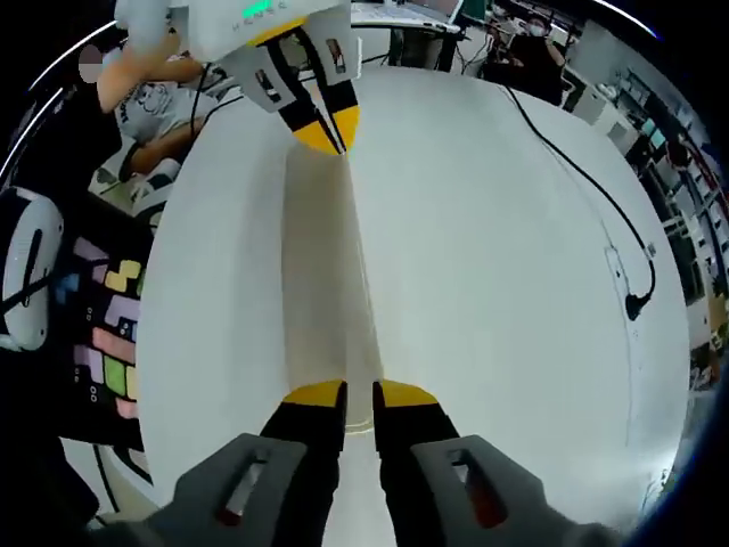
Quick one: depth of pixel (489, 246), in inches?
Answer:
I'd estimate 7.6 in.
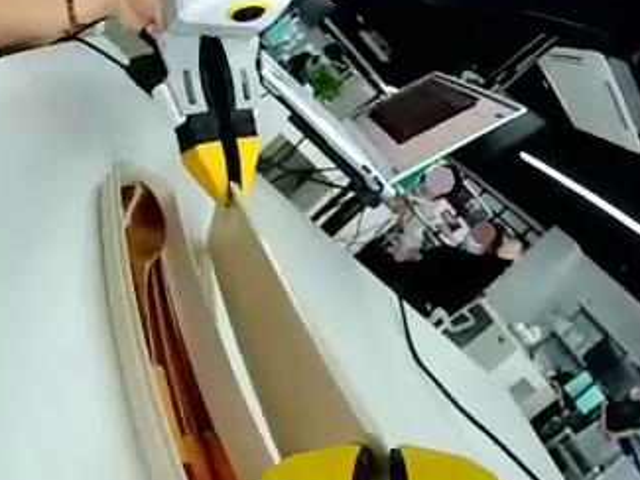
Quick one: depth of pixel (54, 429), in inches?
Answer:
I'd estimate 4.5 in.
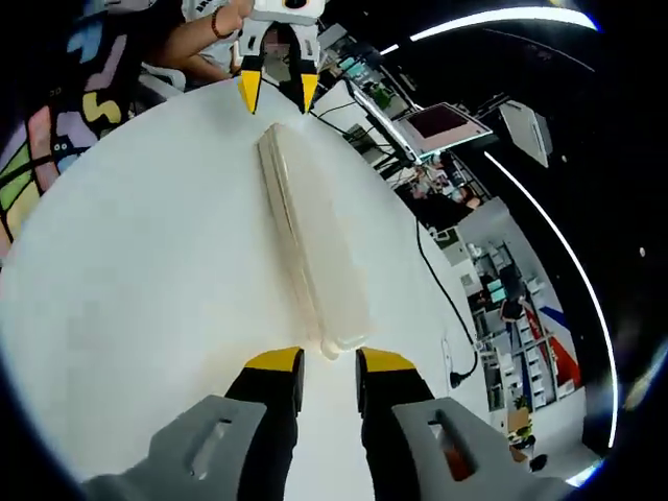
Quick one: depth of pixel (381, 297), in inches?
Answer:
I'd estimate 10.9 in.
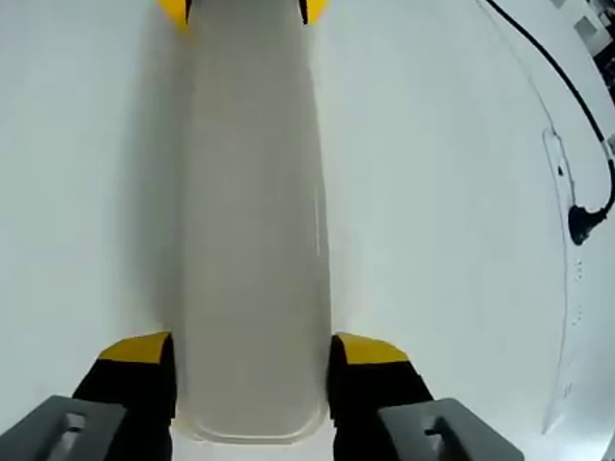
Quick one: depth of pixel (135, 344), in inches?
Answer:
I'd estimate 3.2 in.
